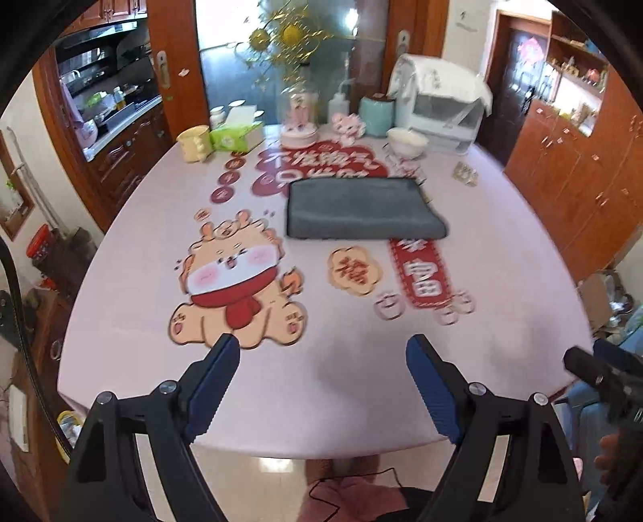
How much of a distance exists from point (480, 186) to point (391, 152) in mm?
278

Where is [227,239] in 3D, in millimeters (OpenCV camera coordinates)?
(-165, -59, 418)

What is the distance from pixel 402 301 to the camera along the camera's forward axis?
1.161 ft

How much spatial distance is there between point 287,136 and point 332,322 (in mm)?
517

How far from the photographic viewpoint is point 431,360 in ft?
0.288

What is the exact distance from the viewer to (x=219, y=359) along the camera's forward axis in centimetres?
8.9

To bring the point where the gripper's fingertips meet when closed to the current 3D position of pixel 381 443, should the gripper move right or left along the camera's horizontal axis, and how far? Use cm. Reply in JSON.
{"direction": "right", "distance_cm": 7.5}

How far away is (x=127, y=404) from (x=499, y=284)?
0.511 metres

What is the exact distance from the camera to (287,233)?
405 millimetres

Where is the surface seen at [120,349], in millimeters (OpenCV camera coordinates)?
(-319, 123, 286)

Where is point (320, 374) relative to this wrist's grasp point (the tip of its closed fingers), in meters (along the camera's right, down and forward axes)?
(0.001, 0.093, 0.162)

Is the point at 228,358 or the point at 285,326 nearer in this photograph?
the point at 228,358

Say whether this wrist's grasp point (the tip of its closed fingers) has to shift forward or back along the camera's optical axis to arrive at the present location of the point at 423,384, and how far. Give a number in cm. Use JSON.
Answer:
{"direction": "back", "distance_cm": 4.0}

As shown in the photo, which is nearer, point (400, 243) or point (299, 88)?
point (400, 243)

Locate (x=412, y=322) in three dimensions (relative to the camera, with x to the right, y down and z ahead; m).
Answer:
(0.134, 0.072, 0.334)

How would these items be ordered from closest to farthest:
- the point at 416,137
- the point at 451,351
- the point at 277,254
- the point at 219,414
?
the point at 219,414 < the point at 451,351 < the point at 277,254 < the point at 416,137

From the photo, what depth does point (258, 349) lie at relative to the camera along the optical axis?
0.307 metres

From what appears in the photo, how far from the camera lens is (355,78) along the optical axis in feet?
2.039

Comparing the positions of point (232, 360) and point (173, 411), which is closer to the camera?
point (173, 411)

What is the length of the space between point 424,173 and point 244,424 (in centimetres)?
66.0

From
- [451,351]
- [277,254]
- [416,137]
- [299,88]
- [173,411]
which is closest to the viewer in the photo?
[173,411]

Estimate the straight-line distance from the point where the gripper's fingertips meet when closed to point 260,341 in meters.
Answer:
0.208

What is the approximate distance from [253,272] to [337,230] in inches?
6.08

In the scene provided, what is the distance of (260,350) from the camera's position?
0.307m

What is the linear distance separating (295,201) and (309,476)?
0.927m

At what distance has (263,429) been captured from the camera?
0.817 feet

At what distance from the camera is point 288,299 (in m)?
0.352
